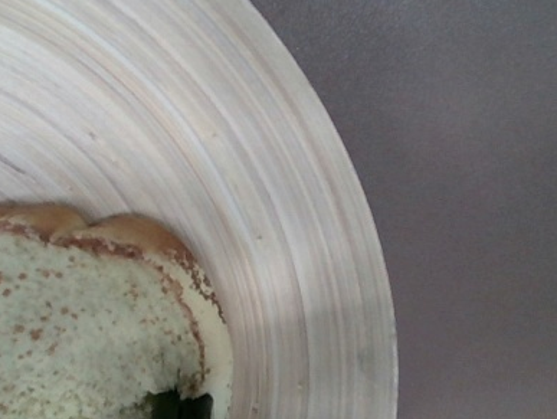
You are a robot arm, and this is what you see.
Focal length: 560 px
Let me know the depth of the point at column 317, row 223. Report lengths in centimeters.
Answer: about 14.4 cm
Looking at this photo, is the point at column 549, row 124 or the point at column 337, row 190 farther from where the picture was taken?
Answer: the point at column 549, row 124
is the camera less than 7 cm away from the plate seen at column 114, row 88
(yes/no)
Answer: no
When you look at this photo, can you tell me which of the two, the point at column 123, row 28 or the point at column 524, row 366, is positioned farther away from the camera that took it?
Answer: the point at column 524, row 366
Find the distance between the point at column 482, row 3 and the plate seen at column 114, row 88. Report lengths in centimeters.
Answer: about 11.4 cm
